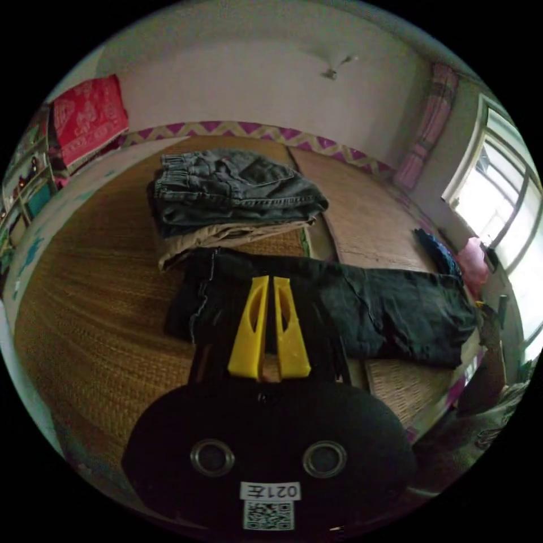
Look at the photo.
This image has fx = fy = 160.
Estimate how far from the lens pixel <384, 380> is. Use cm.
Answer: 22.6 cm.
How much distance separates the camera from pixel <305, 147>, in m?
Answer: 1.234 m.
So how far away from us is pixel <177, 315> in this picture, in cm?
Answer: 21.3 cm.
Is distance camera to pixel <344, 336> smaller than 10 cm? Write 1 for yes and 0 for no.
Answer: 0
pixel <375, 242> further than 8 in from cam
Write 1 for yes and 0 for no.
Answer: 1
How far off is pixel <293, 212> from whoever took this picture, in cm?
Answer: 34.3 cm.
